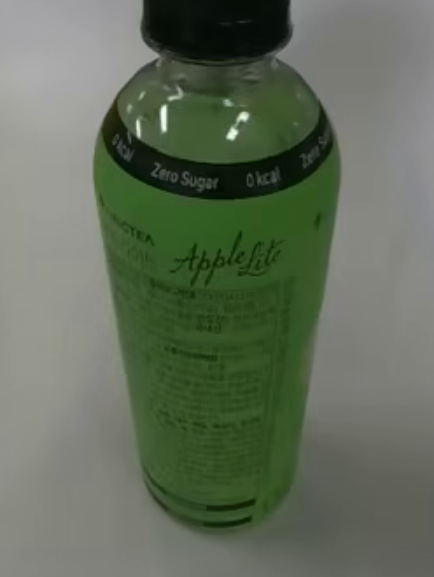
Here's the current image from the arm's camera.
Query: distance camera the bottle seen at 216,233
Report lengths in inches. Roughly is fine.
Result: 6 inches.
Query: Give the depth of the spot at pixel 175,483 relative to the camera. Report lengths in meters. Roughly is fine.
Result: 0.24 meters.
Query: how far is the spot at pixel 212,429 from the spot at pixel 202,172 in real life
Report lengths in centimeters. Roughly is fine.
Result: 9 centimeters.
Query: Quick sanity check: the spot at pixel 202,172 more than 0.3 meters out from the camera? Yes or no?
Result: No.
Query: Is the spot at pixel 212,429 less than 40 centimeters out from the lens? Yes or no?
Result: Yes.
